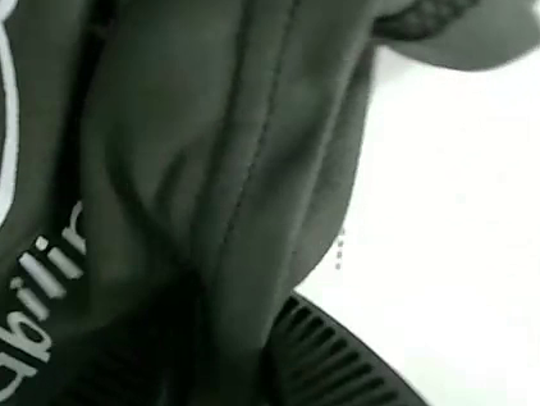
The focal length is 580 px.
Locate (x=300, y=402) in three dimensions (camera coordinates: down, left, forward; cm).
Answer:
(3.2, -0.5, 9.4)

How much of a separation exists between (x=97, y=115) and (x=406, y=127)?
7.3 centimetres

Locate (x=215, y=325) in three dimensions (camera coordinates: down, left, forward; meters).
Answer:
(0.024, 0.011, 0.114)

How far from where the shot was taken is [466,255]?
0.511ft

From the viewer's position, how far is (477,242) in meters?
0.154

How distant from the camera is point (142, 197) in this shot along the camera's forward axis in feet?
0.352

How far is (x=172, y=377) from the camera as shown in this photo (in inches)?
3.91

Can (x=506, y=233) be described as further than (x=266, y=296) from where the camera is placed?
Yes

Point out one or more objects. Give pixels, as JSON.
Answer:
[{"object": "dark grey shirt", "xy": [172, 127]}]

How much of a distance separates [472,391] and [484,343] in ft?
0.058

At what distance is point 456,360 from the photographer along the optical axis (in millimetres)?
172

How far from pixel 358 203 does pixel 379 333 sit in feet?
0.136

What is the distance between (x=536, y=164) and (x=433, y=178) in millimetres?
25

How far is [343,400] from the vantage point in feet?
0.307

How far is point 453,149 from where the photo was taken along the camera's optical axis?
0.466 ft

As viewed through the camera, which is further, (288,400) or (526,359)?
(526,359)

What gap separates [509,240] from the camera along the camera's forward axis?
0.154 meters

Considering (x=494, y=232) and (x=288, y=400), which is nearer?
(x=288, y=400)
